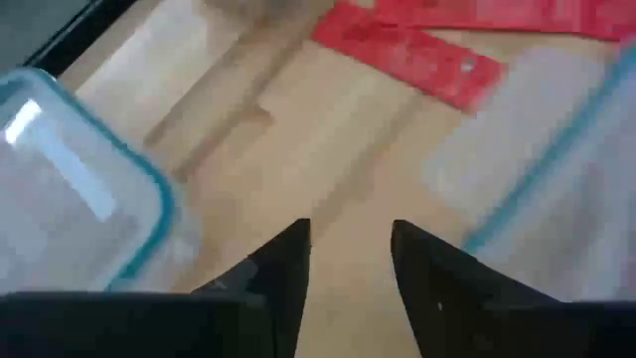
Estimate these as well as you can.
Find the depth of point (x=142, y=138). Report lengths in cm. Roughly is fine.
28cm.
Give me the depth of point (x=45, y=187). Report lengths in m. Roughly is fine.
0.28m.
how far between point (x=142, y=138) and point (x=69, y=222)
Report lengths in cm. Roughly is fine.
9cm.
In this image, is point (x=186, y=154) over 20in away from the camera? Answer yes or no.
No.
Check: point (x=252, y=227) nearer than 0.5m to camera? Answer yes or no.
Yes.
